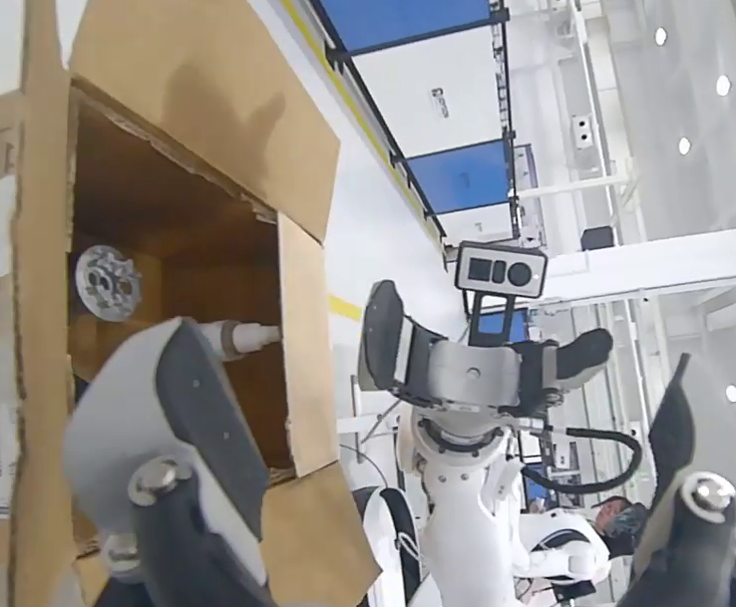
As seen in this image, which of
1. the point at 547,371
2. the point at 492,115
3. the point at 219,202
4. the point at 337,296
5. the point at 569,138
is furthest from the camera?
the point at 569,138

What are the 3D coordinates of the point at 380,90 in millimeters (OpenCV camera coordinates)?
(93, -1516, 3482)

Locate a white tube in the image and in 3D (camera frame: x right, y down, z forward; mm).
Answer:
[239, 335], at (-115, 30, 453)

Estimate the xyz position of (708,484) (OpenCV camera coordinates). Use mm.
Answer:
(58, 31, 71)

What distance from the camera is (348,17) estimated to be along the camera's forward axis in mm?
2853

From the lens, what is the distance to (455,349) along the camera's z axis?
28.9 centimetres

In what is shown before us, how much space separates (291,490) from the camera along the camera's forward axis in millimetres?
391

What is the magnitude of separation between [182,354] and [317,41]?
129.14 inches

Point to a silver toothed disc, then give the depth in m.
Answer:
(105, 284), 0.389 m

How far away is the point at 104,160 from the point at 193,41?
9.5 centimetres

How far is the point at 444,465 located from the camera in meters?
0.373

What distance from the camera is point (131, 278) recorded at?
0.409 metres

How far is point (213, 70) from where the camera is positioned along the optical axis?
0.342m

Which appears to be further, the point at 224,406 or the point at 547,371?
the point at 547,371

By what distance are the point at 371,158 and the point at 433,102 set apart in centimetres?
62.4

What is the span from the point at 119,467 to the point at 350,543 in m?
0.413

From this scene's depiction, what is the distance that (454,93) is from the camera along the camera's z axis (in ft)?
11.445

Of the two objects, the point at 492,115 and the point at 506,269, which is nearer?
the point at 506,269

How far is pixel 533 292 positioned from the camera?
332 mm
